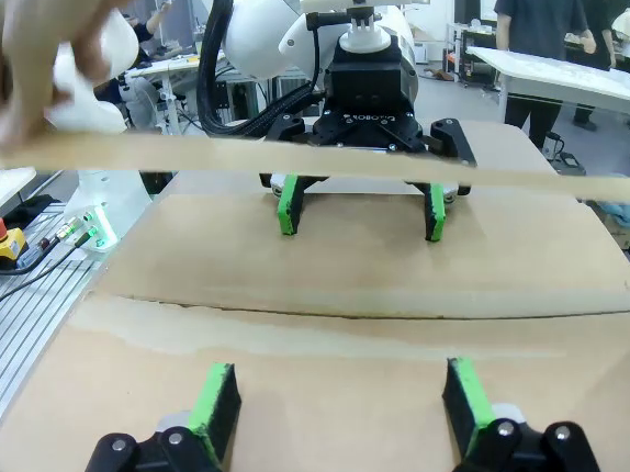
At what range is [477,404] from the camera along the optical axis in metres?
0.127

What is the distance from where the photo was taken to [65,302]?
2.031 ft

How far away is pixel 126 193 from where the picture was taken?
2.448ft

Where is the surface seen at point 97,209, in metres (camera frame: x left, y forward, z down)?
(0.429, 0.710, -0.056)

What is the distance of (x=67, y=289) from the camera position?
0.648 metres

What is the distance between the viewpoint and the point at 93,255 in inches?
28.61

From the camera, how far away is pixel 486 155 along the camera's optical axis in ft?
1.746

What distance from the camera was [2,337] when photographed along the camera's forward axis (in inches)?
21.04

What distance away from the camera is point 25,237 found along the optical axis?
0.820 m

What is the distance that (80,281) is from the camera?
2.177 ft
